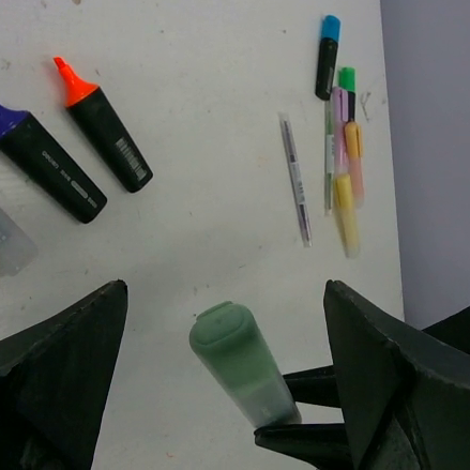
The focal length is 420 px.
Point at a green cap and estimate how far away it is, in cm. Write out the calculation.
Location: (227, 345)
Endpoints: (204, 362), (261, 334)
Size in the image = √((261 - 204)² + (362 - 334)²) = 64 px
Real size ≈ 2.2 cm
Distance from the camera = focal length × real size / size in the image = 420 × 2.2 / 64 = 14.4 cm
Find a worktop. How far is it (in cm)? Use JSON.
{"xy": [195, 43], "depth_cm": 35.8}
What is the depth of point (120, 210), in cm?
30.0
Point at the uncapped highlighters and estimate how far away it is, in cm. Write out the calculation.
Location: (103, 143)
Endpoints: (53, 58), (146, 183)
Size in the image = √((146 - 53)² + (183 - 58)²) = 156 px
Real size ≈ 9.8 cm
Distance from the camera = focal length × real size / size in the image = 420 × 9.8 / 156 = 26.4 cm
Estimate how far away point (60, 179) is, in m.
0.253
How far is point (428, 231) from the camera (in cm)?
72.3
